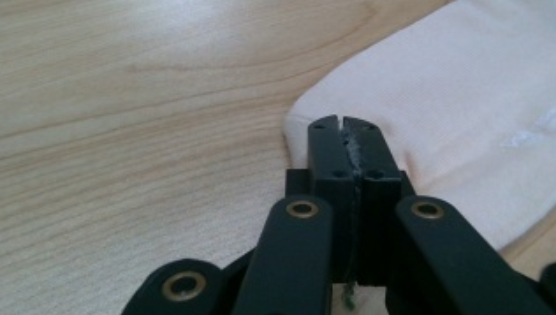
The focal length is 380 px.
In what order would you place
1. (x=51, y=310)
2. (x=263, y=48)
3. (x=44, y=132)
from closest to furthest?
(x=51, y=310) → (x=44, y=132) → (x=263, y=48)

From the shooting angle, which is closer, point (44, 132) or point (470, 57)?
point (44, 132)

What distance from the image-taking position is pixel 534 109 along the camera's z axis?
0.137 metres

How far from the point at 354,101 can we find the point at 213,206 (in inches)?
2.12

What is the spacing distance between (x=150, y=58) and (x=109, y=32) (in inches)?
0.73

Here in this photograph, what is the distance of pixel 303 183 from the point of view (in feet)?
0.294

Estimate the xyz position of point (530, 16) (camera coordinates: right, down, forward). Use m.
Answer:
(0.113, -0.063, 0.161)

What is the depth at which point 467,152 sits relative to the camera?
125mm

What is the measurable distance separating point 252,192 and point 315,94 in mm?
39

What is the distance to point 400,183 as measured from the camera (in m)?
0.076

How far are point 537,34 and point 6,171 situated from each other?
20.1 cm

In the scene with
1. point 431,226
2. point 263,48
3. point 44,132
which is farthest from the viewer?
point 263,48

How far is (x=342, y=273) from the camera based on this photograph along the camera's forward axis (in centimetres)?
8.0

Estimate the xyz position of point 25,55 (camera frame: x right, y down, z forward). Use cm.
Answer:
(-8.1, -3.3, 12.6)

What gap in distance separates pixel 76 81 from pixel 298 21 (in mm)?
80

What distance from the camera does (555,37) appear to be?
15.7cm

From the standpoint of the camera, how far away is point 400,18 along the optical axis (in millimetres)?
154

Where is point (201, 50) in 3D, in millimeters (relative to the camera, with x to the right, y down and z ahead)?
(-27, -38, 135)

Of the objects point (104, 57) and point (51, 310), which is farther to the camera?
point (104, 57)

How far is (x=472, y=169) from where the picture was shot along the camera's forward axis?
12.2 centimetres

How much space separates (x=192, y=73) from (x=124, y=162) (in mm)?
38

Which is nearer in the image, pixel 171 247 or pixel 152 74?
pixel 171 247

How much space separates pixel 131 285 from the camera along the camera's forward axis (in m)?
0.097
